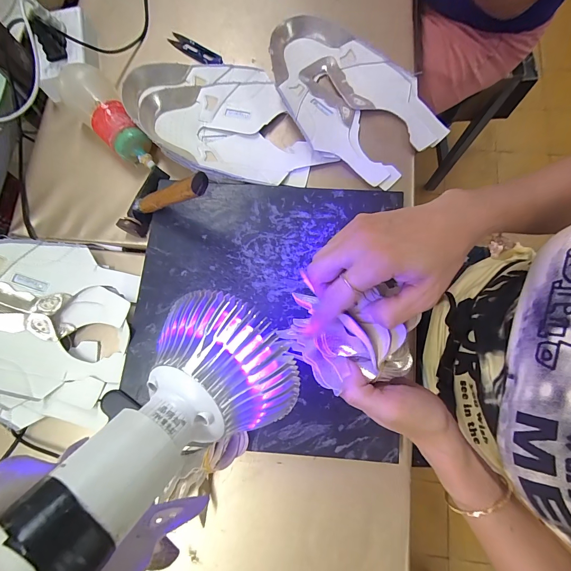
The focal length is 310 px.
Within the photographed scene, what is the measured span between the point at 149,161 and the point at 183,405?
36.0 cm

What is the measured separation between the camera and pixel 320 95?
0.429 metres

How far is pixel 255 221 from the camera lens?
0.379m

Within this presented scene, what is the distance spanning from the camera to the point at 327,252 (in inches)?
9.28

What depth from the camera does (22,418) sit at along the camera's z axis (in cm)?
35.1

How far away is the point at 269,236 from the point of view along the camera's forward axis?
0.375 meters

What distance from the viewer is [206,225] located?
1.249 feet

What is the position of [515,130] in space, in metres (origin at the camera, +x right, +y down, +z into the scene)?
(0.970, -0.655, 1.310)

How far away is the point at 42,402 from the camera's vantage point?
14.02 inches

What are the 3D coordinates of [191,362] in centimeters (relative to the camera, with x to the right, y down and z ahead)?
(-4.5, 3.7, 14.8)

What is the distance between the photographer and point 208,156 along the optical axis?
402 millimetres

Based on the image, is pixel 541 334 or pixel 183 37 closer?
pixel 541 334

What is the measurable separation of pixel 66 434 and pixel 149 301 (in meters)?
0.180

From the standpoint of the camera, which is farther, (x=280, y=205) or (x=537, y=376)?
(x=280, y=205)

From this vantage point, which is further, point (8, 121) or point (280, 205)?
point (8, 121)

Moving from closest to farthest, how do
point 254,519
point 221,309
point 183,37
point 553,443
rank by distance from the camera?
1. point 221,309
2. point 553,443
3. point 254,519
4. point 183,37

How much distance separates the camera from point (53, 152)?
1.451ft

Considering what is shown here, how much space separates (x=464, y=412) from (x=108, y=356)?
0.412 metres

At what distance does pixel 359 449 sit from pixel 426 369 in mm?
152

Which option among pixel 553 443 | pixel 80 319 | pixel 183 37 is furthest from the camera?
pixel 183 37

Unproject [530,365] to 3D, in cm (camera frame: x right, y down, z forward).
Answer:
(16.5, 5.3, 20.9)

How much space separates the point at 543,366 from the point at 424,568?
1107 mm

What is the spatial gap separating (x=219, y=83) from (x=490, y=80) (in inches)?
22.58
